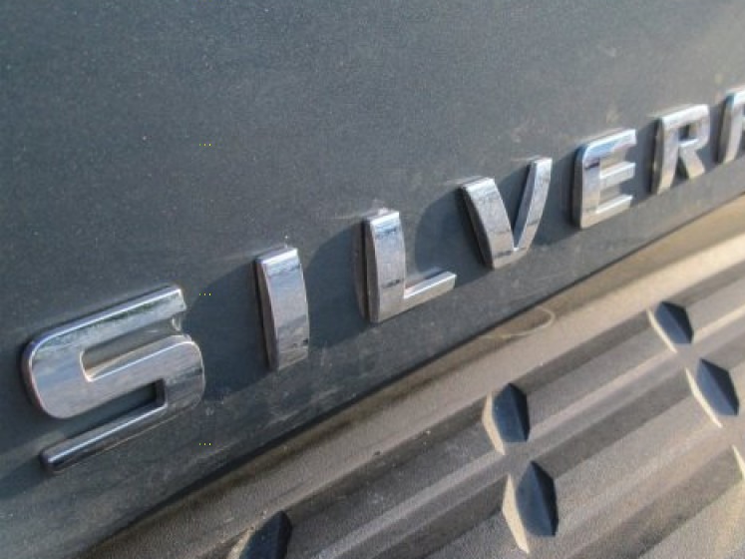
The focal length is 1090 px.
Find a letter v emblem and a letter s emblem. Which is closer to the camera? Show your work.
Letter v emblem: at (499, 219), depth ≈ 40.6 cm
Letter s emblem: at (116, 370), depth ≈ 32.0 cm
Comparison: 32.0 < 40.6
Answer: letter s emblem
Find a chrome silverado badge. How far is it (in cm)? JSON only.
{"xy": [384, 275], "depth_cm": 37.5}
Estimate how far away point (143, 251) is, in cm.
32.2
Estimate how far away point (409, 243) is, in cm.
38.3
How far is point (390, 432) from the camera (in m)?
0.432
